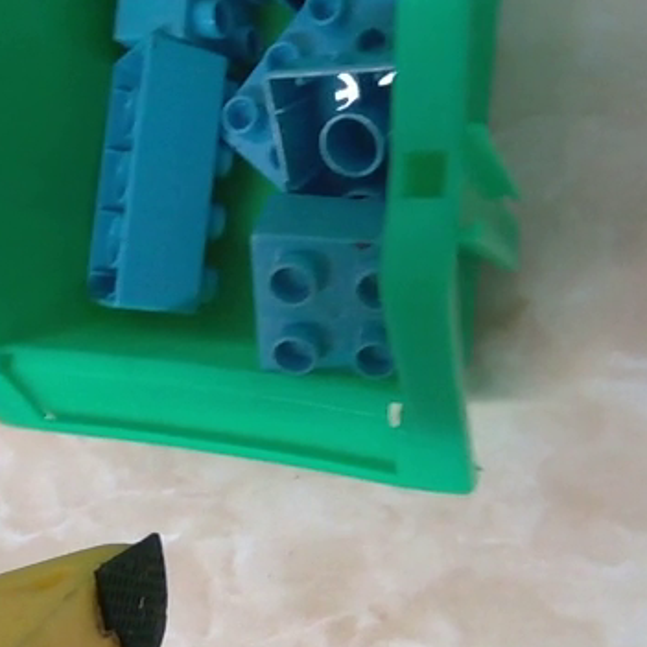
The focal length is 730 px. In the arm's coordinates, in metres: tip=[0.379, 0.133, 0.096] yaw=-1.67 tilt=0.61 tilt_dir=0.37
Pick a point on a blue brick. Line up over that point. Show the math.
Blue brick: at (157, 220)
Going straight down, the gripper lands at: (538, 481)
Offset right in the image ~ -0.081 m
Offset up in the image ~ 0.062 m
Image right, in the arm's axes = (cos(yaw), sin(yaw)) = (cos(-1.67), sin(-1.67)) = (-0.099, -0.995)
Image up, in the arm's axes = (-sin(yaw), cos(yaw)) = (0.995, -0.099)
Move = offset right * image right + offset up * image up = -0.081 * (-0.099, -0.995) + 0.062 * (0.995, -0.099) = (0.070, 0.074) m
Goal = tip + move = (0.379, 0.133) + (0.070, 0.074) = (0.449, 0.207) m
Length of the move = sqrt(0.070**2 + 0.074**2) = 0.102 m
Lined up before moving (within 0.02 m)? 0.102 >= 0.02, so no
